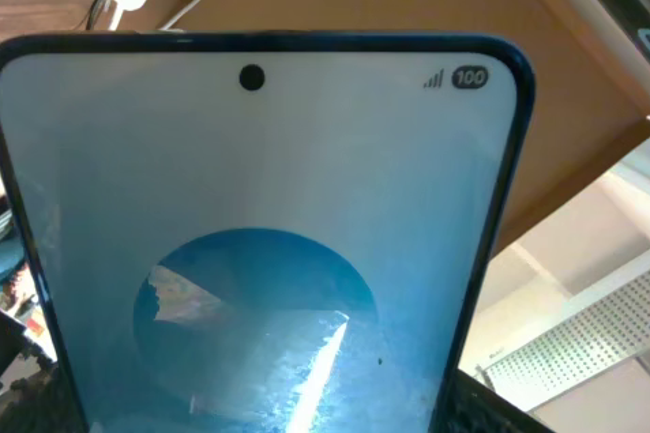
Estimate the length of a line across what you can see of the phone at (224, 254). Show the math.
True size ≈ 7.7 cm
Edge pixels: (27, 256), (489, 252)
Size in pixels = √((489 − 27)² + (256 − 252)²) = 462 px
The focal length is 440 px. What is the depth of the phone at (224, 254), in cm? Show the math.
Depth = focal length × true size / size in pixels = 440 × 7.7 / 462 = 7.3 cm
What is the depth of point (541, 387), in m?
2.920
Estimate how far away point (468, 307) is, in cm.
7.7
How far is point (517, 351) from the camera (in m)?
3.098
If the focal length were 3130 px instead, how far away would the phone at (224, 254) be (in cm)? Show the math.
Depth = focal length × true size / size in pixels = 3130 × 7.7 / 462 = 52.2 cm
